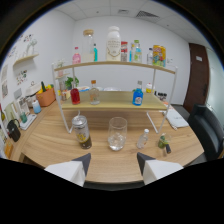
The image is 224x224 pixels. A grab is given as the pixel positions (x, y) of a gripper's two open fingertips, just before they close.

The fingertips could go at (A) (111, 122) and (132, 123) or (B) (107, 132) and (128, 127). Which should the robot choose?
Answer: B

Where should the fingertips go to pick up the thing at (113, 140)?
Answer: [[106, 128], [129, 130]]

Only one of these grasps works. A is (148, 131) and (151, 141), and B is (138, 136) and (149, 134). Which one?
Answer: B

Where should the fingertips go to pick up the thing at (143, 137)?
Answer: [[139, 133], [148, 139]]

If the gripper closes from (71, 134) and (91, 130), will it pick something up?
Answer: No

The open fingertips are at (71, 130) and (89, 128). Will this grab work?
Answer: Yes

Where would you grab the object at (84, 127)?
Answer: [[70, 127], [90, 124]]

